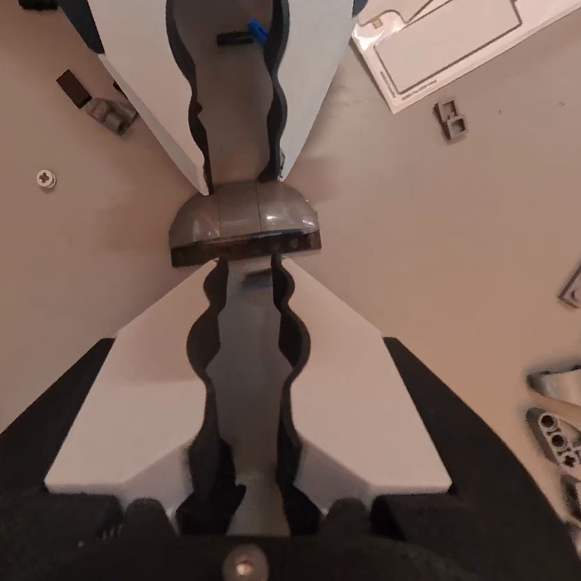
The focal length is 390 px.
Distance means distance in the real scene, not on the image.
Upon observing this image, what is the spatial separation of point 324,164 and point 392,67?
1.95 inches

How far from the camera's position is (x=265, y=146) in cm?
17.2

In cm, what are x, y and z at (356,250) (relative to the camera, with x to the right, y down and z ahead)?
(2.7, -1.7, 17.0)

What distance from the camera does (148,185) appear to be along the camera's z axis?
0.558ft

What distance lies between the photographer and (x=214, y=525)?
0.525ft

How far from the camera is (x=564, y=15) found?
0.177m

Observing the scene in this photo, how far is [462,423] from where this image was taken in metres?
0.077

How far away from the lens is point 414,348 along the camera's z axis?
0.168 metres

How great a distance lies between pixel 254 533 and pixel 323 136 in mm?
171

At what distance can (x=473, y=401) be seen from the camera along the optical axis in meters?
0.168

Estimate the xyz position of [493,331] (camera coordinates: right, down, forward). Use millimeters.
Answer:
(81, 17, 169)

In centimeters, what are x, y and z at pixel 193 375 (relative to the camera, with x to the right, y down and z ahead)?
(-2.1, 1.8, 8.2)

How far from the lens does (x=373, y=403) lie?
0.079 meters

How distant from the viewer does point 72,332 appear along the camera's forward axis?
0.542 ft
